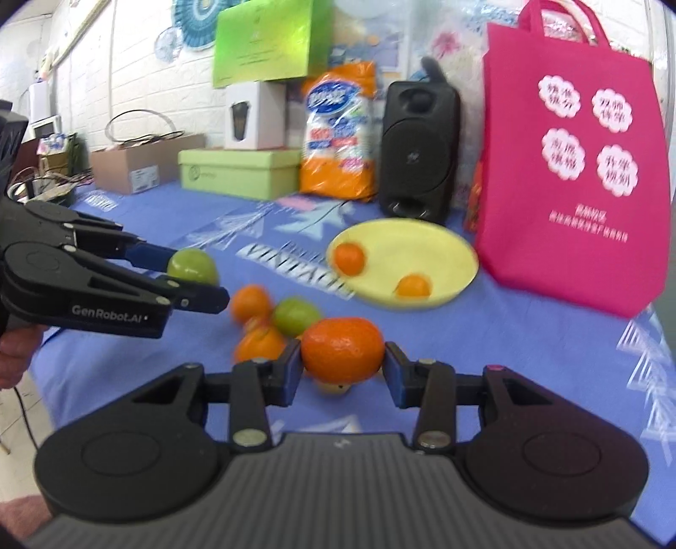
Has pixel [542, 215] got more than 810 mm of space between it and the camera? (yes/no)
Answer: No.
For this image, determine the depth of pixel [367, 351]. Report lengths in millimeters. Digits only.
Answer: 128
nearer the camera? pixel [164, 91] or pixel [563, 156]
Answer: pixel [563, 156]
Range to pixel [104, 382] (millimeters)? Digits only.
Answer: 204
